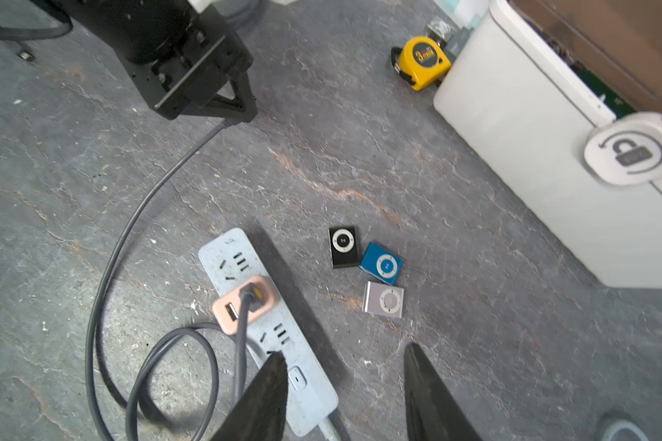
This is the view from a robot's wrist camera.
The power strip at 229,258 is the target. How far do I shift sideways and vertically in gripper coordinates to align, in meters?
left by 0.103 m; down by 0.043 m
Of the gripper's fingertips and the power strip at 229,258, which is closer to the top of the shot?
the power strip at 229,258
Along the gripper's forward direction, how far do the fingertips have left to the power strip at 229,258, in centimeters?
13.5 cm
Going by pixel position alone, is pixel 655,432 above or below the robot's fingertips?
below
